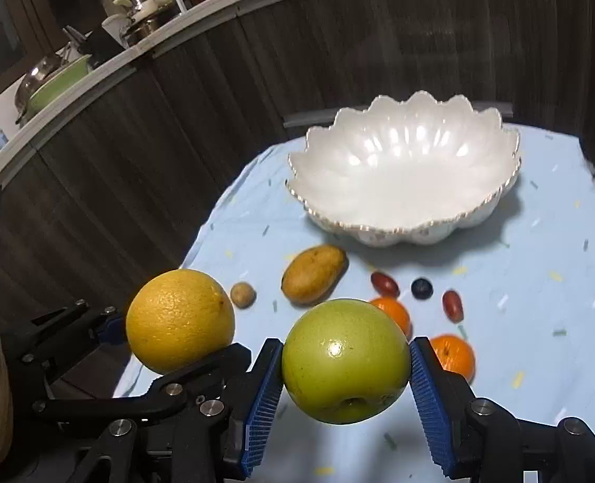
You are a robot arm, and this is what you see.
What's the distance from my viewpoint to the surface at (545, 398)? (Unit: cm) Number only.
17.4

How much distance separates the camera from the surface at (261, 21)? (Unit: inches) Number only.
25.1

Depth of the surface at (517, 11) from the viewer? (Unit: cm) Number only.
39.1

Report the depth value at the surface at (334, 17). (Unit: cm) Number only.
57.5

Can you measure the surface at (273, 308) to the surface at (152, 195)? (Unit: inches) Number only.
30.2

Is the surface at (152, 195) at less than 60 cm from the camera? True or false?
False

